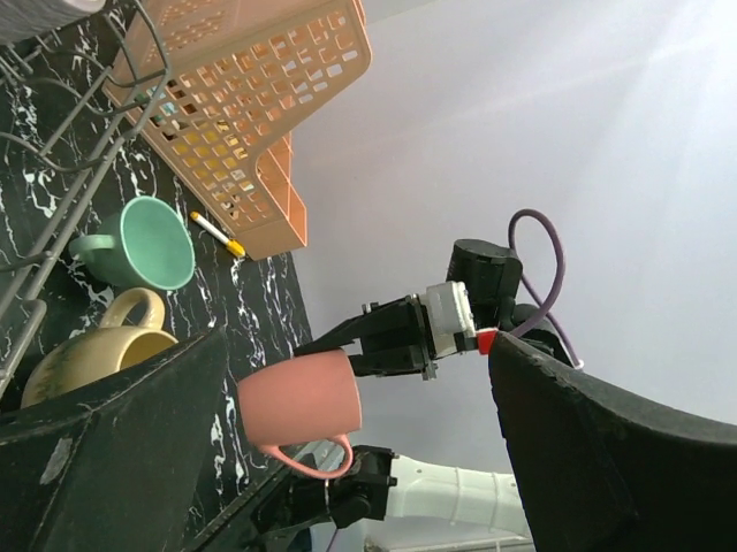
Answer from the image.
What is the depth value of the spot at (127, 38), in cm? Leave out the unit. 51.9
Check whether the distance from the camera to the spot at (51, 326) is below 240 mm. nope
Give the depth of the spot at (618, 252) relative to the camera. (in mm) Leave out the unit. 770
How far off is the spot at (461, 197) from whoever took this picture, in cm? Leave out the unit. 84.9
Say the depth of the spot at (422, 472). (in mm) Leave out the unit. 576
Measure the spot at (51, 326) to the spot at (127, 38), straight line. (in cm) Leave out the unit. 36.5
